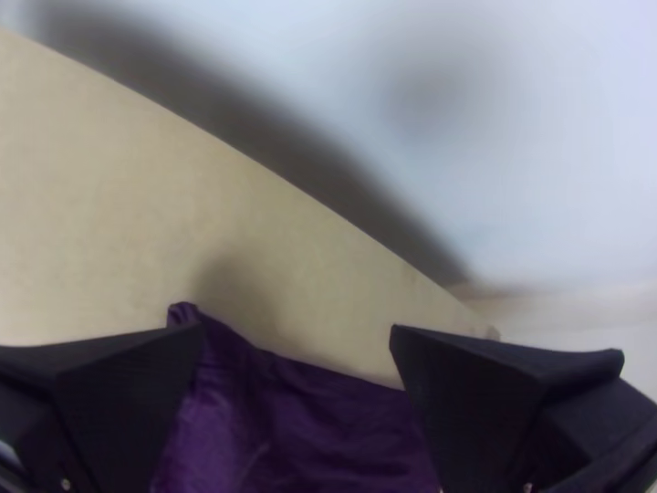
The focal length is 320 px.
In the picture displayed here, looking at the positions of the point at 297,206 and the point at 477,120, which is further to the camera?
the point at 477,120

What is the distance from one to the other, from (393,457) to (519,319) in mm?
980

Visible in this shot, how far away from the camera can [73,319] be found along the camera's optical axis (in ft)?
0.44

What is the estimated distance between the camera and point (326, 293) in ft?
0.96

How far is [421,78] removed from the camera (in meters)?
0.32

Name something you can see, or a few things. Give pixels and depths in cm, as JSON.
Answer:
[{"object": "shirt", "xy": [290, 415], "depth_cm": 22.9}]

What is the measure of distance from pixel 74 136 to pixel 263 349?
20.8cm

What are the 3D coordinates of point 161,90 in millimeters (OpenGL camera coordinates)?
(-236, 231, -372)

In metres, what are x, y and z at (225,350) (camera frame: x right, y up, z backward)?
(-0.062, -0.064, -0.178)

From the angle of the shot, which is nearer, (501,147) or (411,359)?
(411,359)

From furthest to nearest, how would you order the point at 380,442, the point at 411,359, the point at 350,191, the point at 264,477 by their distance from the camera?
the point at 350,191
the point at 380,442
the point at 264,477
the point at 411,359

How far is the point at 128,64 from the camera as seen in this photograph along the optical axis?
0.32 meters

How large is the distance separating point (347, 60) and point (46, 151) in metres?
0.31

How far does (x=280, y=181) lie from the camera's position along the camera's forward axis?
0.27 metres

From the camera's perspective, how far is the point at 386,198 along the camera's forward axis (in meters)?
0.58

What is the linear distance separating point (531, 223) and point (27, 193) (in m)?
0.74

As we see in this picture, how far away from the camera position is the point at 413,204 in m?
0.58

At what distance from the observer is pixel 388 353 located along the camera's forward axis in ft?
1.18
